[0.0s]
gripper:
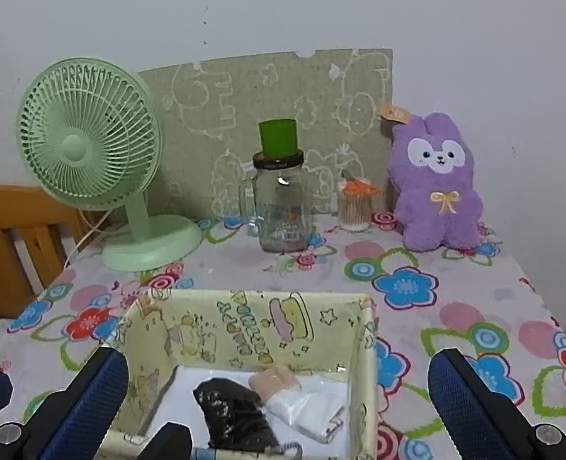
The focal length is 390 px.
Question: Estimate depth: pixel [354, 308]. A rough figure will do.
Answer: The distance from the camera to pixel [354, 308] is 298 mm.

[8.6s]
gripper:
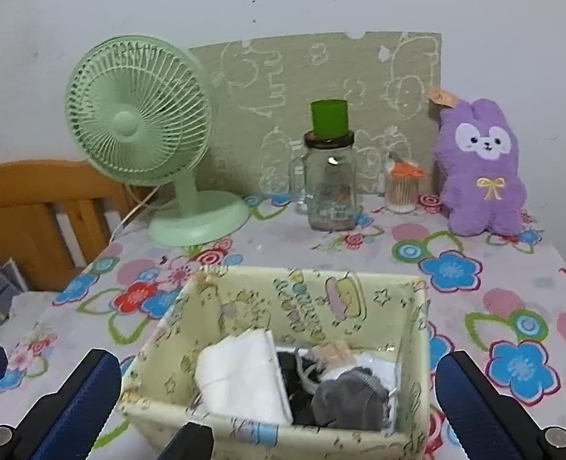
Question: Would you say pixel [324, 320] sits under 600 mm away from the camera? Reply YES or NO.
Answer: YES.

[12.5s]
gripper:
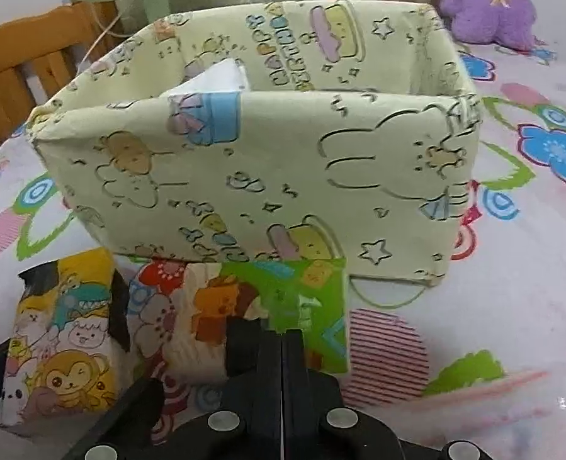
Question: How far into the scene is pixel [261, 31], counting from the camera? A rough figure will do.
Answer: Pixel [261, 31] appears at a camera distance of 243 mm.

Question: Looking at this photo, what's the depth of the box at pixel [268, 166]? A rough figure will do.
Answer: The camera is separated from the box at pixel [268, 166] by 143 mm.

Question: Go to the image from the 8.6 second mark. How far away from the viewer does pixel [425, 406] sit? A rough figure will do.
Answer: Judging by eye, pixel [425, 406] is 192 mm from the camera.

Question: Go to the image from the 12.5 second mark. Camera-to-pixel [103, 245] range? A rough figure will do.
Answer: Pixel [103, 245] is at a depth of 212 mm.

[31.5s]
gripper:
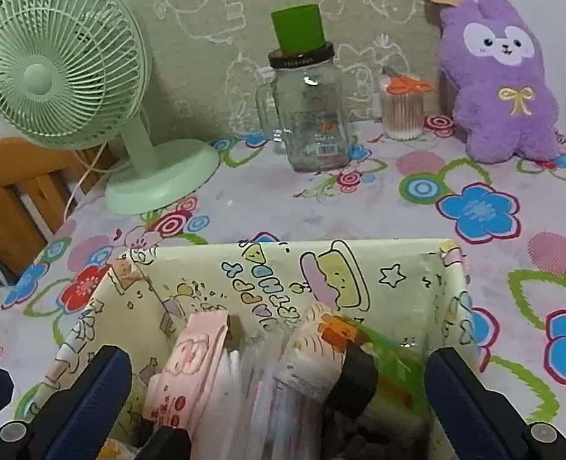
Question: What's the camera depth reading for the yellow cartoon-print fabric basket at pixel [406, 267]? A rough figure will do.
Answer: The range from the camera to the yellow cartoon-print fabric basket at pixel [406, 267] is 187 mm.

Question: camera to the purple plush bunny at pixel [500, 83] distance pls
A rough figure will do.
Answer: The purple plush bunny at pixel [500, 83] appears at a camera distance of 359 mm.

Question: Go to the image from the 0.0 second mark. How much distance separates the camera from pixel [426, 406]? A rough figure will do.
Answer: The camera's distance to pixel [426, 406] comes out to 297 mm.

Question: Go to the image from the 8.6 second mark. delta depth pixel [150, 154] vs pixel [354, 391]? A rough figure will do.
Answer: Behind pixel [354, 391], at a greater camera distance, sits pixel [150, 154], by 233 mm.

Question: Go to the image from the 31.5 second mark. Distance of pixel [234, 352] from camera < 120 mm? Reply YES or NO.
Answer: NO.

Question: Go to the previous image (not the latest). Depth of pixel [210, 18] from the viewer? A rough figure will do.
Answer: Judging by eye, pixel [210, 18] is 243 mm from the camera.

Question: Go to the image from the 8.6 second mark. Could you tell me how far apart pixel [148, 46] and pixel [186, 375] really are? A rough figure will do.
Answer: Measured point to point, pixel [148, 46] and pixel [186, 375] are 373 mm apart.

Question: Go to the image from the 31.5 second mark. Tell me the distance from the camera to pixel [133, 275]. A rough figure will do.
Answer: Pixel [133, 275] is at a depth of 222 mm.

